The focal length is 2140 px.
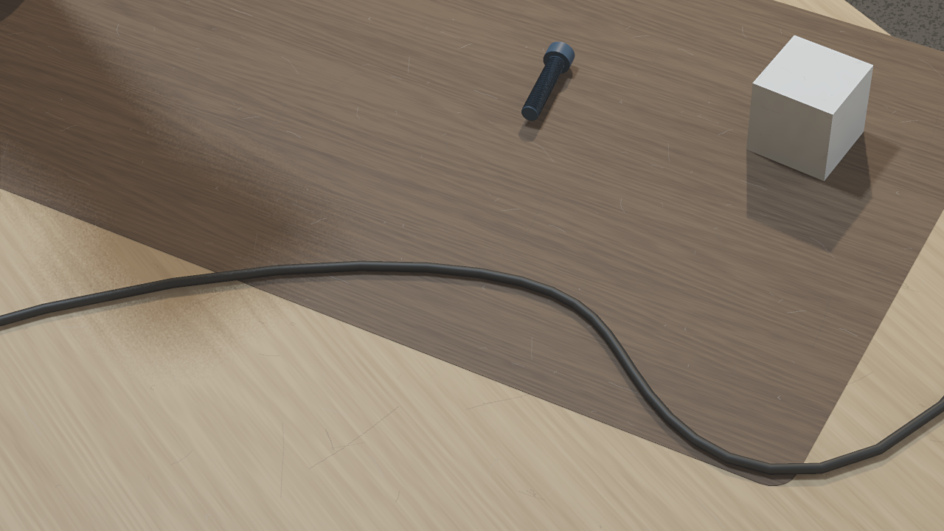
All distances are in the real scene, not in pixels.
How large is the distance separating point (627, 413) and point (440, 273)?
5.02 inches

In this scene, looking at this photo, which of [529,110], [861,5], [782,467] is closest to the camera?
[782,467]

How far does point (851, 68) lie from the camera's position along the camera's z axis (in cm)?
110.4

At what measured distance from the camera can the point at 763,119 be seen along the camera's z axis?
110.9 centimetres

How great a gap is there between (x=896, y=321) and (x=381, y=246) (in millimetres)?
259

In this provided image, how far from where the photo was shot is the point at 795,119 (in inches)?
43.15

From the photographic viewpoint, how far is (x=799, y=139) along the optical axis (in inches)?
43.44

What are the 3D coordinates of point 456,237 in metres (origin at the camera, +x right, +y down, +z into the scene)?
(-0.008, -0.014, 1.088)

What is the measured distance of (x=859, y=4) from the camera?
8.052 ft

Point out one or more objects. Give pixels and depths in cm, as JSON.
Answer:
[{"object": "block", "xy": [808, 107], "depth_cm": 108.6}]

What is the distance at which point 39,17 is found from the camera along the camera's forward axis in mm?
1221

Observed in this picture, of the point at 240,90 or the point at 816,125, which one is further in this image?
the point at 240,90

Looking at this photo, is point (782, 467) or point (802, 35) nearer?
point (782, 467)

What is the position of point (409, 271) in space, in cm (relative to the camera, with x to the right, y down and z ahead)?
(-3.1, 0.3, 106.8)

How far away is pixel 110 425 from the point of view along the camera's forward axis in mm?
1004

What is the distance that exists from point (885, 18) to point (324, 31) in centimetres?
135.5

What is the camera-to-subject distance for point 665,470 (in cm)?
97.8

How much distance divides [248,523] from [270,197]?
213mm
